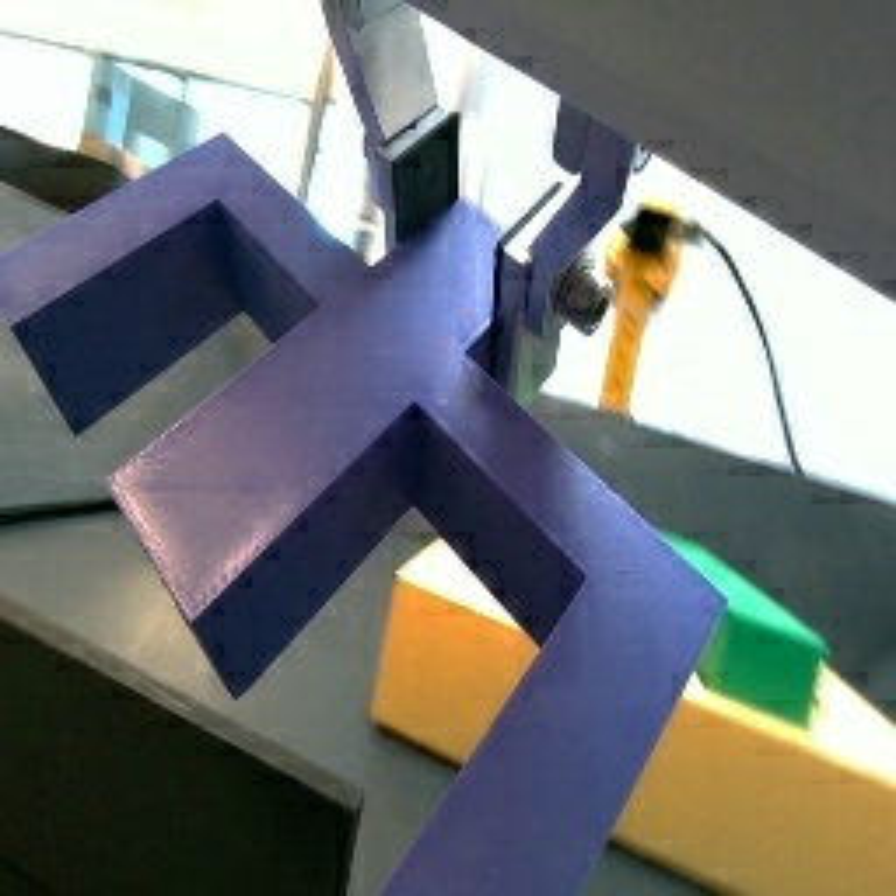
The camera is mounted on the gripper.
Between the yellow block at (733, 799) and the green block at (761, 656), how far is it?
Approx. 4.3 cm.
